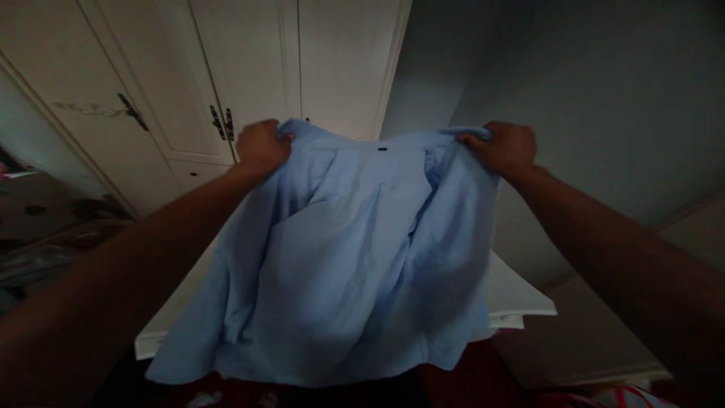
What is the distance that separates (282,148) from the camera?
278 millimetres

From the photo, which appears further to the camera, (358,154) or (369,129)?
(369,129)

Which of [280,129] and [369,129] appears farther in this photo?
[369,129]

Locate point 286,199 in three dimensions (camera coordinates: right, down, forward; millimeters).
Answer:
(-135, -13, 328)

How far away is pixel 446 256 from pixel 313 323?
0.301 m

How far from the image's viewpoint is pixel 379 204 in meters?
0.327

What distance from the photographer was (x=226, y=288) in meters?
0.310

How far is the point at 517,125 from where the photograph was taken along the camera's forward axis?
10.37 inches

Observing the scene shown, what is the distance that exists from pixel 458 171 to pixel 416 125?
1.187 meters

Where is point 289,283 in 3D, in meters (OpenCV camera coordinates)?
(-0.124, 0.187, 0.315)

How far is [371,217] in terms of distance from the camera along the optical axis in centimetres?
32.7

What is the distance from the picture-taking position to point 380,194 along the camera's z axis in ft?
1.078

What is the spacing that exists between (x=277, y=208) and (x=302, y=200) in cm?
5.5

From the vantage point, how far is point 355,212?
0.323 m

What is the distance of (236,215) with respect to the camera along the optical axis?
301 millimetres

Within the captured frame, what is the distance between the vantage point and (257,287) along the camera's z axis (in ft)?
1.028

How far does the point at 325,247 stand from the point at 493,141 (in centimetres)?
36.0

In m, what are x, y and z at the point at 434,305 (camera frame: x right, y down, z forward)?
(0.147, 0.264, 0.349)

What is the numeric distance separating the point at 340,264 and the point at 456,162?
1.097 feet

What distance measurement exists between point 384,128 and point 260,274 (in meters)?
1.160

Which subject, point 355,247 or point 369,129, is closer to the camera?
point 355,247
